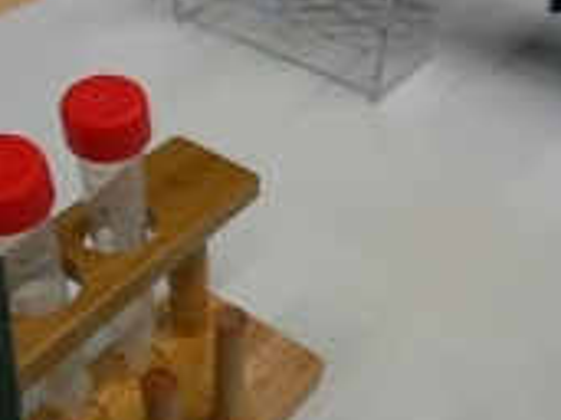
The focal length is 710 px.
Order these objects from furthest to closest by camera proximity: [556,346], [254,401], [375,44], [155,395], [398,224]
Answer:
[375,44]
[398,224]
[556,346]
[254,401]
[155,395]

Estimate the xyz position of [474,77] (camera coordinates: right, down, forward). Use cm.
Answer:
(12.2, -8.3, 45.4)

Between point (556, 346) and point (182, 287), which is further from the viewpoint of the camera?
point (556, 346)

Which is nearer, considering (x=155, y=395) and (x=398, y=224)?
(x=155, y=395)

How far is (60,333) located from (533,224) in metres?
0.251

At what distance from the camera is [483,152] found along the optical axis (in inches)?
15.51

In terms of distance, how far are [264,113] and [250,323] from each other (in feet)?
0.549

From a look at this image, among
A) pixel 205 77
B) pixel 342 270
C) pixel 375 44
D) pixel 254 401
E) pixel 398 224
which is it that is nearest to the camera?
pixel 254 401

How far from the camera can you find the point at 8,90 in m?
0.409

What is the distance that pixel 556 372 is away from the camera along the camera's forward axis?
282 millimetres

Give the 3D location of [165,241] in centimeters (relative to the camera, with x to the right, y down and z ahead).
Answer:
(-3.2, 0.9, 20.3)

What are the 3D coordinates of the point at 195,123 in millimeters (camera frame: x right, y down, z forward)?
(-46, -47, 396)

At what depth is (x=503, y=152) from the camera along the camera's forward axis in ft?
1.296

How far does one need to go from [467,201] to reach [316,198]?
0.077 meters

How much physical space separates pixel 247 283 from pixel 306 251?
0.112 feet

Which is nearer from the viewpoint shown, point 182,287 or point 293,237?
point 182,287

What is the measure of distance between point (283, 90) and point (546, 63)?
180mm

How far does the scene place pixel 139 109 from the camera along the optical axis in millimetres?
171

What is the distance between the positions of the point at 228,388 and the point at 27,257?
8.1cm

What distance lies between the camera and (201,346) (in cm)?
26.3

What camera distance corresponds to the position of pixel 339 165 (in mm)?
376

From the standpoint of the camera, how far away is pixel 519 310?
1.006 ft

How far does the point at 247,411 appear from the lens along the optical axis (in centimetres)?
24.3
